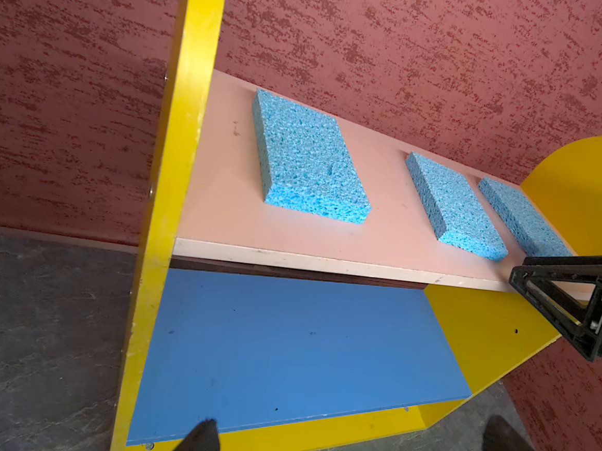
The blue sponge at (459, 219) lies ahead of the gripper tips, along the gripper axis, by 9.2 inches.
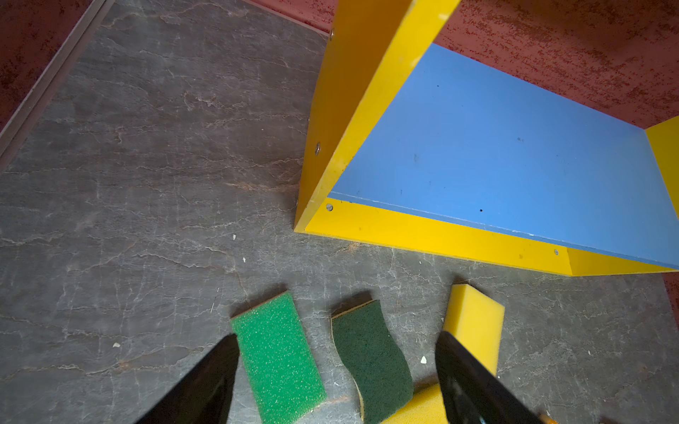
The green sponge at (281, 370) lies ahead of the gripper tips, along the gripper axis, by 3.6 inches.
